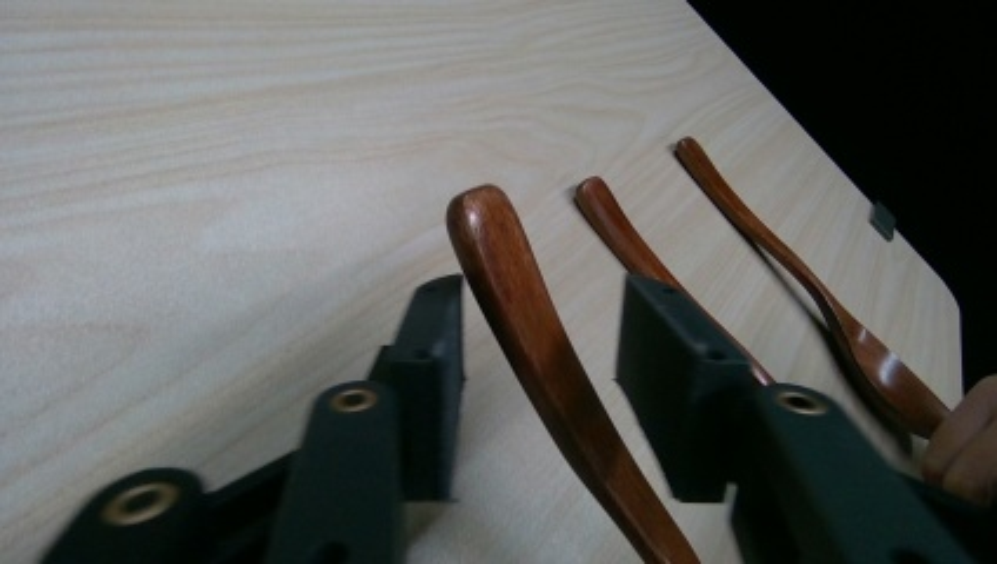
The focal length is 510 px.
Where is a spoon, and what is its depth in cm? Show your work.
Location: (490, 240)
Edge pixels: (532, 402), (586, 373)
Span in pixels = √((586 - 532)² + (402 - 373)²) = 61 px
Real span ≈ 1.0 cm
Distance from the camera = focal length · real span / span in pixels = 510 · 1.0 / 61 = 8.4 cm
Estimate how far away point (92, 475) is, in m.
0.086
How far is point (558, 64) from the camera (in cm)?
24.8
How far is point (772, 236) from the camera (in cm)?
25.0
